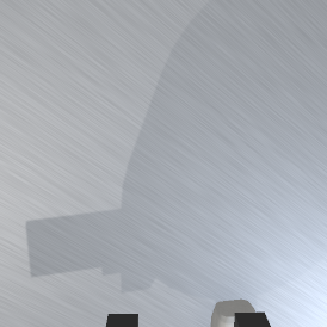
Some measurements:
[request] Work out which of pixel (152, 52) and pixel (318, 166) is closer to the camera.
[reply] pixel (152, 52)
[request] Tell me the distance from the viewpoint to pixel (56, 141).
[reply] 14.5 centimeters
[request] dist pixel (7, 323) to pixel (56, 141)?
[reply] 7.1 centimeters
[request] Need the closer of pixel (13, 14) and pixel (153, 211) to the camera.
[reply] pixel (13, 14)
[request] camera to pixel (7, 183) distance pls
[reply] 14.5 centimeters
